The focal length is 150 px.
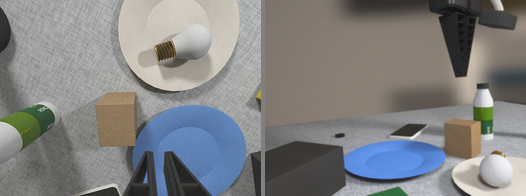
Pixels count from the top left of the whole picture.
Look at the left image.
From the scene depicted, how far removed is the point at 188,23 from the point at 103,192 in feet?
1.143

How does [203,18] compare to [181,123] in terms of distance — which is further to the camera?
[181,123]

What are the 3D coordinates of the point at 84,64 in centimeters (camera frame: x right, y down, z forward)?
(-7.6, -5.6, 25.3)

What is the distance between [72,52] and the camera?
0.250 meters

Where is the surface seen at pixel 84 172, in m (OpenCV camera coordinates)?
(-0.092, 0.151, 0.308)

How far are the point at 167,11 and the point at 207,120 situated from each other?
189 mm

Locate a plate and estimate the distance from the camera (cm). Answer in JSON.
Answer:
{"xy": [166, 24], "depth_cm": 22.3}

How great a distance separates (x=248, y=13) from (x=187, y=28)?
0.375 feet

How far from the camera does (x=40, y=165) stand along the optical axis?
0.310m

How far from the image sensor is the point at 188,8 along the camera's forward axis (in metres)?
0.215

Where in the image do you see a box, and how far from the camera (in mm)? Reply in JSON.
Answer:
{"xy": [117, 119], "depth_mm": 195}

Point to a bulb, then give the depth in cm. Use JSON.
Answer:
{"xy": [185, 44], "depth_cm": 18.8}

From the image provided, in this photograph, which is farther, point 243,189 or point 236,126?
point 243,189

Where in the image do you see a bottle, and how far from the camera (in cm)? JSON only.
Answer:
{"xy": [10, 135], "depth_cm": 18.3}

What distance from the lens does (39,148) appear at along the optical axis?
0.300 meters

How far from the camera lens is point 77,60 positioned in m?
0.252

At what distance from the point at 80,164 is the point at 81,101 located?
0.128 m

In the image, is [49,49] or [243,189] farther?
[243,189]

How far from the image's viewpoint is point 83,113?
275mm

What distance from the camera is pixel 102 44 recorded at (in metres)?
0.243

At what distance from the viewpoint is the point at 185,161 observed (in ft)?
0.917
